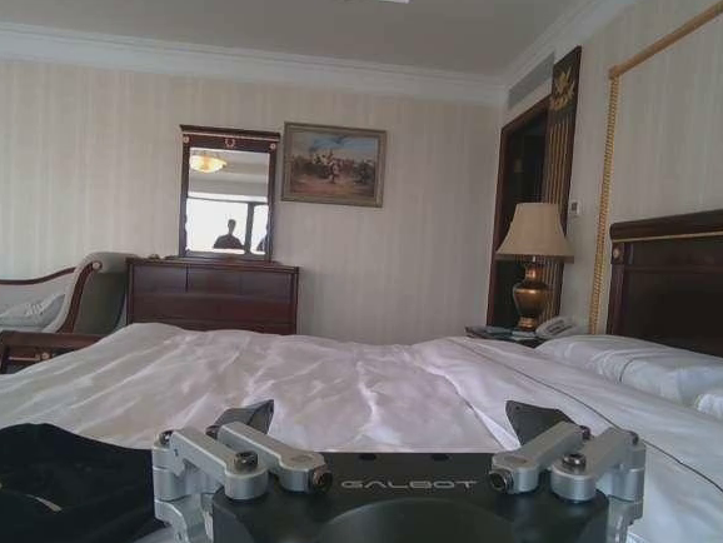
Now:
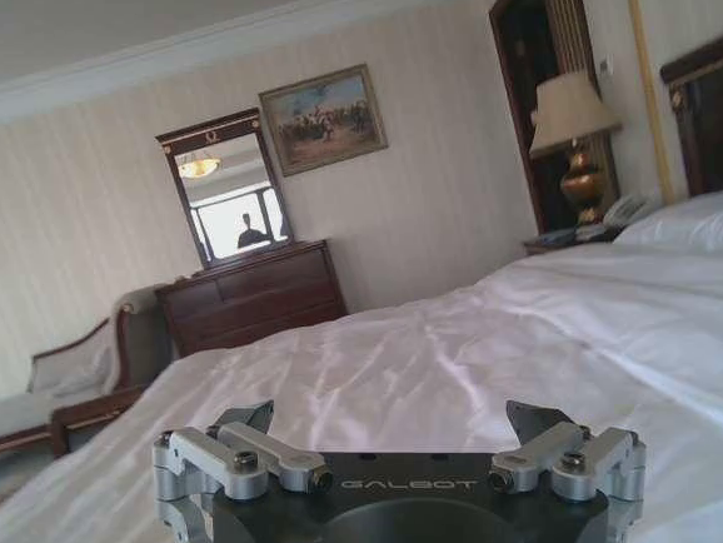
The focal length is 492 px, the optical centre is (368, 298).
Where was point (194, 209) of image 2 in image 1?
[189, 198]
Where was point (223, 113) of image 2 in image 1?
[248, 126]
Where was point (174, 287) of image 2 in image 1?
[146, 261]
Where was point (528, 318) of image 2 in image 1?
[438, 377]
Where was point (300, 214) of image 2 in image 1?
[284, 237]
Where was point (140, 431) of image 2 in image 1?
[96, 364]
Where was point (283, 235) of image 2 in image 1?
[260, 250]
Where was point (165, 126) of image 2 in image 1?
[192, 119]
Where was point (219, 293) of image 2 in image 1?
[186, 281]
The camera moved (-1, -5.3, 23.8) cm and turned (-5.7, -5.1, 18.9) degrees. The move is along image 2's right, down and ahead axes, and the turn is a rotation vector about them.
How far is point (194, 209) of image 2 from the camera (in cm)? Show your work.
In image 1: (189, 198)
Lens distortion: small
With the camera's turn undone = (189, 198) rotated by (5.7, 5.1, -18.9) degrees = (203, 207)
Parallax in x = 203 - 194 = 9 px, too small to triangulate
Depth by eye: about 345.6 cm
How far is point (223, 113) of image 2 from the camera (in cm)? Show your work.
In image 1: (248, 126)
Lens distortion: small
With the camera's turn undone = (248, 126) rotated by (5.7, 5.1, -18.9) degrees = (232, 117)
Parallax in x = 232 - 223 = 9 px, too small to triangulate
Depth by eye: about 341.1 cm
